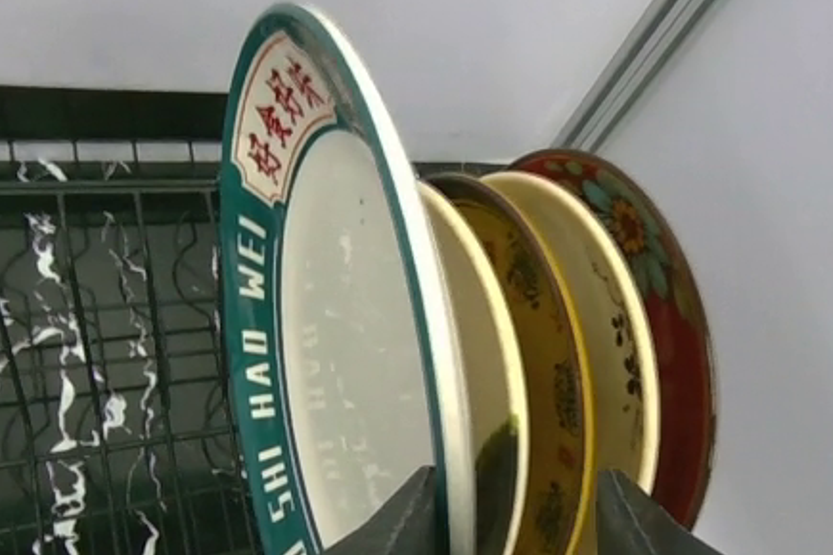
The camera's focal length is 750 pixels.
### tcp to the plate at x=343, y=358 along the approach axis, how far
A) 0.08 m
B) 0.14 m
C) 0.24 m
A)

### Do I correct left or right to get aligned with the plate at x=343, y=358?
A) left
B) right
A)

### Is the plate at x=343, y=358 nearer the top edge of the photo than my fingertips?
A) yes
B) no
A)

